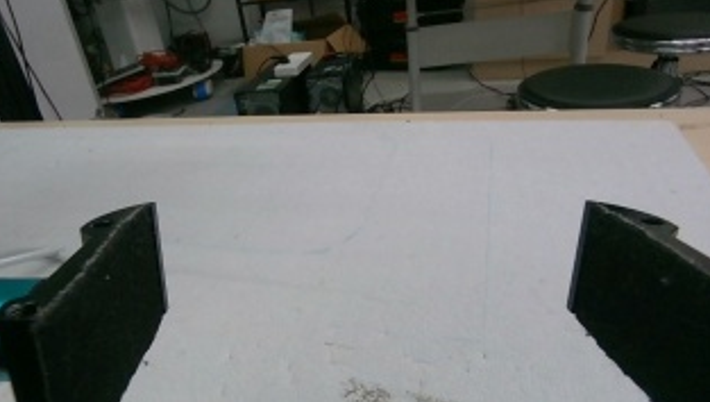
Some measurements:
Find the distance between the surface at [189, 382] and the camera. [meters] Answer: 0.207
Of the two, the surface at [66, 105] and the surface at [150, 71], which is closest to the camera? Answer: surface at [66, 105]
The surface at [157, 14] or the surface at [538, 355], farther from camera? Answer: surface at [157, 14]
In this picture, how far from the camera is the surface at [450, 319], in meters? Answer: 0.229
Quick one: depth of the surface at [252, 312], in meters? Answer: 0.244
What distance separates the surface at [66, 105] from the surface at [450, 319], in meters? Answer: 2.284
